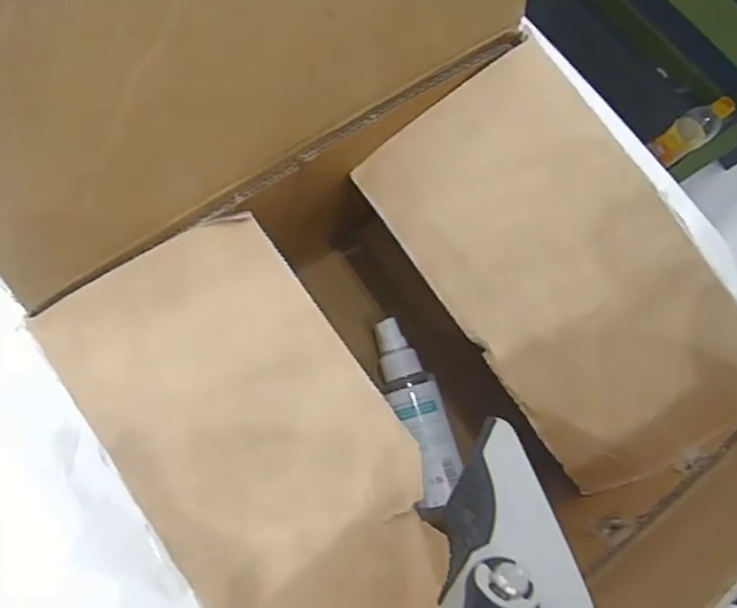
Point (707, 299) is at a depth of 32.3 centimeters.
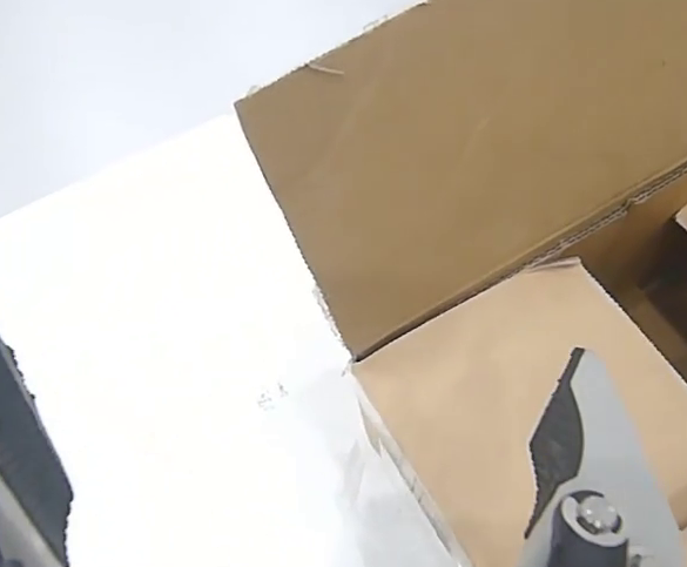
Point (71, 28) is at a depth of 157.7 centimeters.
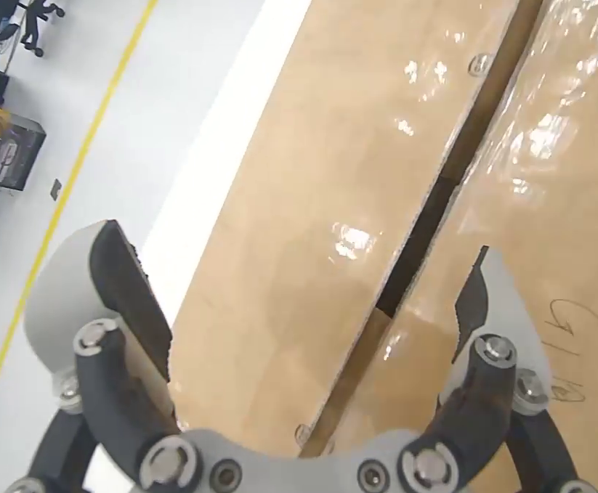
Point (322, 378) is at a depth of 16.7 centimeters.
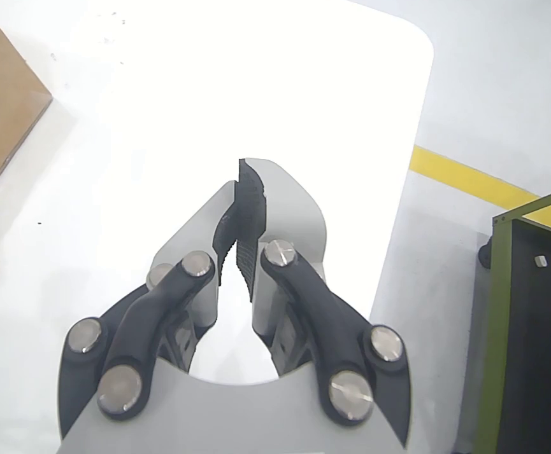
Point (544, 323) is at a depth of 82.3 centimeters.
